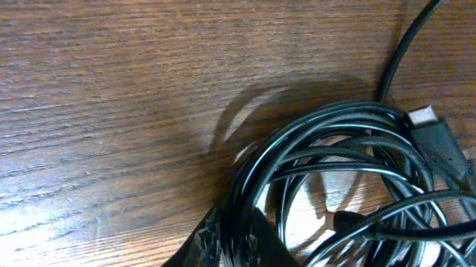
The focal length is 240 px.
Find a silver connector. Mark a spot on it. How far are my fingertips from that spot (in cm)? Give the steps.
Where the fingertips would meet: at (236, 219), depth ~ 9.5 cm
Silver connector: at (422, 116), depth ~ 9.9 cm
Forward = object depth - fingertip depth = 9.9 - 9.5 = 0.4 cm
Right of the fingertips ~ 7.7 cm
Down from the fingertips ~ -4.1 cm
Distance = sqrt(forward**2 + right**2 + down**2) = sqrt(0.4**2 + 7.7**2 + (-4.1)**2) = 8.7 cm
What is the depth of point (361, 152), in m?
0.098
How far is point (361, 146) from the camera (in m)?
0.098
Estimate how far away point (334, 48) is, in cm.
9.1
